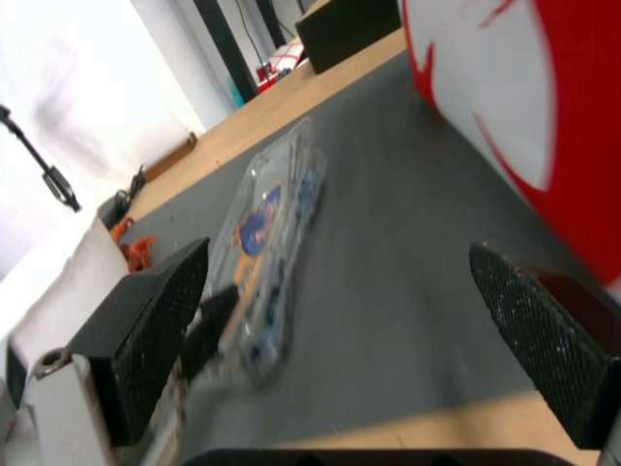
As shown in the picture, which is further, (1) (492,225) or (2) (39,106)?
(2) (39,106)

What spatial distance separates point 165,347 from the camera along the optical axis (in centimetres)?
8.6

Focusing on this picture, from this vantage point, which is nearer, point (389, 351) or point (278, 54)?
point (389, 351)

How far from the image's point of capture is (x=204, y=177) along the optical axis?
22.83 inches

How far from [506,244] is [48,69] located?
940mm

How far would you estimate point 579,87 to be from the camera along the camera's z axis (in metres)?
0.115

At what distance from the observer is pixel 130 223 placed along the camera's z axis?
0.655m

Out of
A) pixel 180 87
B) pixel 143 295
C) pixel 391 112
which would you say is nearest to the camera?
pixel 143 295

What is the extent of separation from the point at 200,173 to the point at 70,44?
1.292 ft

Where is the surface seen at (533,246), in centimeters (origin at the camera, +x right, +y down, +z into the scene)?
(13.5, 0.4, 18.8)

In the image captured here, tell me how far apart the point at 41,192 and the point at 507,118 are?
1134 mm

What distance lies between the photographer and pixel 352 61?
53.4cm

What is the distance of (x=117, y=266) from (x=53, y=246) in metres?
0.152

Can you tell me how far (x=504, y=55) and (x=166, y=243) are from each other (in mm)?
472

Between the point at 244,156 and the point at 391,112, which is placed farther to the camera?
the point at 244,156

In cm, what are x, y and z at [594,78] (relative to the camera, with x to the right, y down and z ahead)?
(9.9, -4.2, 10.8)

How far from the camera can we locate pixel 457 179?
0.827 ft

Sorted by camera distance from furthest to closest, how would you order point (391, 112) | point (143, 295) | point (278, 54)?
point (278, 54), point (391, 112), point (143, 295)

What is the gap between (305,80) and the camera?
1.992ft

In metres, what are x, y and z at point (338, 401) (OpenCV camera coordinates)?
(0.017, 0.078, 0.198)

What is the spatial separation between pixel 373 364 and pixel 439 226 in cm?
9.4

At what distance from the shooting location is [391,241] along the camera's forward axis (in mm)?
251

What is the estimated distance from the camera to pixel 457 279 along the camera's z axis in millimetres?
203
